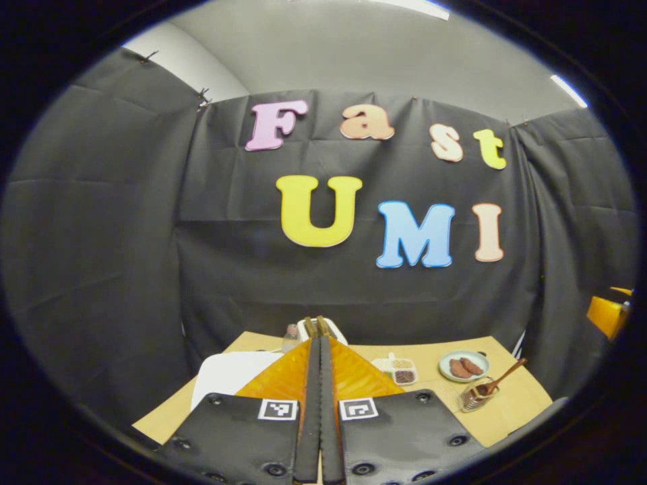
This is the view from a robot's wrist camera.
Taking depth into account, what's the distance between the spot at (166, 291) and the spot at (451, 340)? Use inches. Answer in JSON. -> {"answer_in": 59}
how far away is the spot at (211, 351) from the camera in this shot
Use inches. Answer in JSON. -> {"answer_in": 37}
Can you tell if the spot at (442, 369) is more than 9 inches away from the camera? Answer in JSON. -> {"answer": true}
